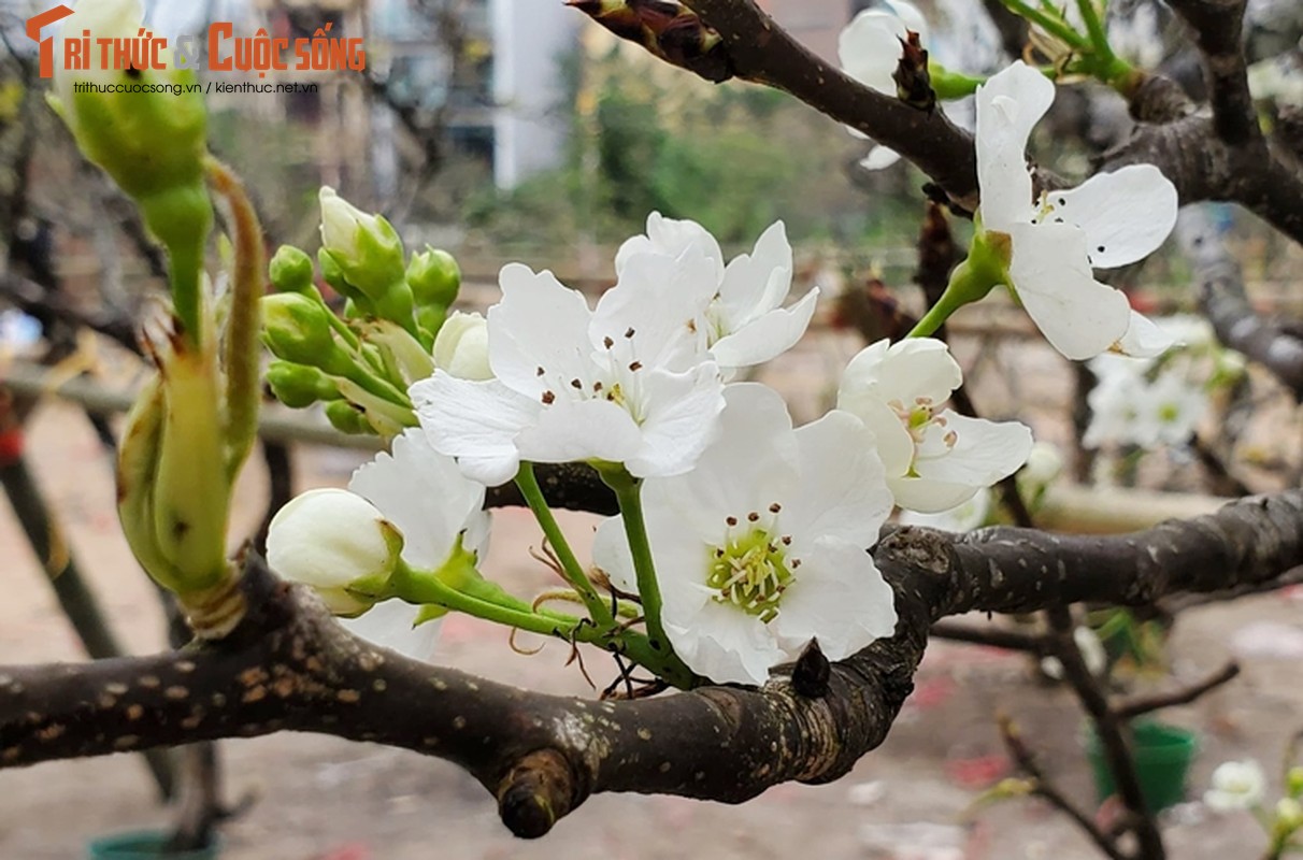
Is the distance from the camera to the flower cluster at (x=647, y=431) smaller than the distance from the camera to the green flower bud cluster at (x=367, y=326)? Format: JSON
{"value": true}
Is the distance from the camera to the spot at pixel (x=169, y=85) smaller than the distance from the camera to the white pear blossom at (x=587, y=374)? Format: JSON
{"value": true}
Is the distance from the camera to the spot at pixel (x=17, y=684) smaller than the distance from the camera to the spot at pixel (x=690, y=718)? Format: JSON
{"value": true}
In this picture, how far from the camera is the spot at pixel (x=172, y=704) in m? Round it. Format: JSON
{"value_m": 0.17}
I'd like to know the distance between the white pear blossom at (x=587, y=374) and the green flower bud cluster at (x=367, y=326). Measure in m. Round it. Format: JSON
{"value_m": 0.04}
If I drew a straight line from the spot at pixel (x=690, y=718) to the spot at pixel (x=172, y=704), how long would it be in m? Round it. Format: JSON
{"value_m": 0.06}
